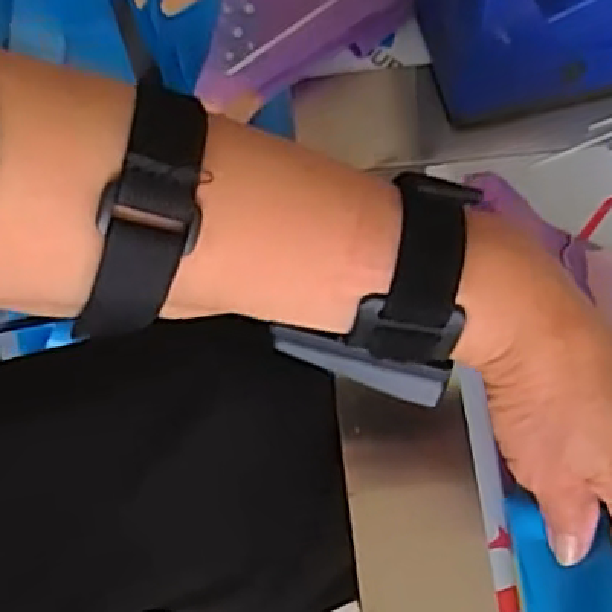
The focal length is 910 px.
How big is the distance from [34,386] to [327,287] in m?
0.15

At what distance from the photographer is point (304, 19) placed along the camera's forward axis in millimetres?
450

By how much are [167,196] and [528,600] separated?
221 mm

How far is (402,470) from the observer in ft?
1.58

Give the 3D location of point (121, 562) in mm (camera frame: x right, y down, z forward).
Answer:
(-70, 99, 345)

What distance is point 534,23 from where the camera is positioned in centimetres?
39.9

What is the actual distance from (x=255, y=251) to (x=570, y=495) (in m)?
0.15

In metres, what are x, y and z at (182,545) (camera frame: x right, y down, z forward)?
(-0.048, 0.095, 0.353)

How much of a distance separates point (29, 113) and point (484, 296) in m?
0.14

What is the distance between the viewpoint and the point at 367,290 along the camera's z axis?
0.28 meters

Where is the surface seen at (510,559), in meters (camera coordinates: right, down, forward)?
(0.086, 0.107, 0.369)

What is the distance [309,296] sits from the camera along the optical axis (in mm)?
287

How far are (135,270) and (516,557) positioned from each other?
7.96 inches

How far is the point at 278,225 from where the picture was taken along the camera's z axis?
27.0 centimetres

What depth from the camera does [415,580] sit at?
2.353ft

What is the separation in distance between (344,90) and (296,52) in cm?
4.0

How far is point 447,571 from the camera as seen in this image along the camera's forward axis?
0.71 metres

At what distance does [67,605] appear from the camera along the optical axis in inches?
13.45
